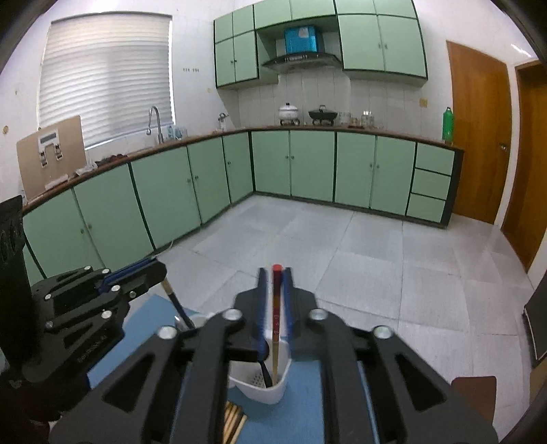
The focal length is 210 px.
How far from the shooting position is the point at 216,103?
86.76 inches

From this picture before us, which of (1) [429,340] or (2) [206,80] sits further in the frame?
(2) [206,80]

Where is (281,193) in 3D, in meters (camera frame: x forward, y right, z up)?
(2.270, 0.076, 0.336)

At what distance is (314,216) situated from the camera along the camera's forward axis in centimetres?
187.2

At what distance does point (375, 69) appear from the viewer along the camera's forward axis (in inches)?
50.03

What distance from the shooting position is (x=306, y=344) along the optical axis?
0.067 m

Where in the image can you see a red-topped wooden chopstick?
[276, 318]

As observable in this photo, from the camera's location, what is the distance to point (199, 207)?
1694mm

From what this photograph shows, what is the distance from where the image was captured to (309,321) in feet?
0.248

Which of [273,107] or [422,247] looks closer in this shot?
[422,247]

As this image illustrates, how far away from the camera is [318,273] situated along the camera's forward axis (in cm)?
122.1

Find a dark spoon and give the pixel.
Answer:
(265, 371)

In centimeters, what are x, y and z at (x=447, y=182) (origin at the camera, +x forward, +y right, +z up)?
(131.0, 148.2, 35.7)

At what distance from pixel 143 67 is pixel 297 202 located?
7.074 ft

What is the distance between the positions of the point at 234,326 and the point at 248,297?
0.022 m

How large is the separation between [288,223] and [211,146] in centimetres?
94.6

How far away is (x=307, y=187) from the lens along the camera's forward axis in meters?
2.080

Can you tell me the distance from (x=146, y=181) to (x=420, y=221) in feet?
7.496

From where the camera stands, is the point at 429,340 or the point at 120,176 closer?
the point at 429,340
